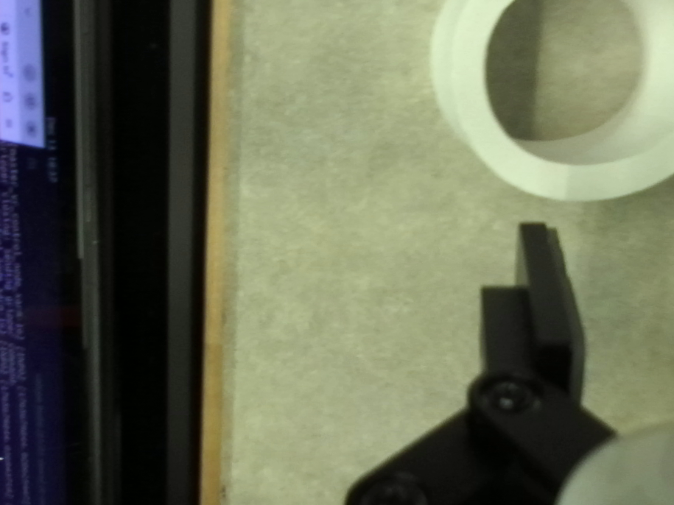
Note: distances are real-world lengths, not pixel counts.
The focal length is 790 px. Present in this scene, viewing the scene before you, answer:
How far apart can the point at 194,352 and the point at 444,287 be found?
73 mm

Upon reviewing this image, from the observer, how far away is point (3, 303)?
221 millimetres

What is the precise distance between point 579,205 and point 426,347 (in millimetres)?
61

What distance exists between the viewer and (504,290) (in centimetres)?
13.8

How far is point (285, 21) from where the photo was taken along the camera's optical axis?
20.6 cm

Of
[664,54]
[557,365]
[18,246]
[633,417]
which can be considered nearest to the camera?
[557,365]

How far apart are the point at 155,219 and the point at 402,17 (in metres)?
0.086

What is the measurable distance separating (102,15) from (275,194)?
61 mm

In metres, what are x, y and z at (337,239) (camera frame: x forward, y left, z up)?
(0.222, 0.000, 0.004)

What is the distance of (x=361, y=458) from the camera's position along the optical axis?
0.240 m

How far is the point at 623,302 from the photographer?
22.6cm

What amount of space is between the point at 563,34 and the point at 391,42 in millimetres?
47

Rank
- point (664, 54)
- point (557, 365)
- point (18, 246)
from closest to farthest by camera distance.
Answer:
point (557, 365) → point (664, 54) → point (18, 246)

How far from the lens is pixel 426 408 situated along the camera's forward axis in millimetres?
236

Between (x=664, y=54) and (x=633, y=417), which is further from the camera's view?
(x=633, y=417)

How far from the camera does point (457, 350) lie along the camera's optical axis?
0.757 feet

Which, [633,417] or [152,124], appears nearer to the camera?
[152,124]

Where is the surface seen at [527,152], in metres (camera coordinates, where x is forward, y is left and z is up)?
(0.176, -0.044, 0.023)

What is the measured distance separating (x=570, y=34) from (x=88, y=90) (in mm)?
123

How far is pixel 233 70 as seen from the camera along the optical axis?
210 mm

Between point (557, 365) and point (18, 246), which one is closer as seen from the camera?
point (557, 365)

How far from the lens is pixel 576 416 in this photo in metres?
0.101

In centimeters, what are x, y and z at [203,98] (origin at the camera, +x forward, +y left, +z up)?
(21.3, 3.4, 4.1)
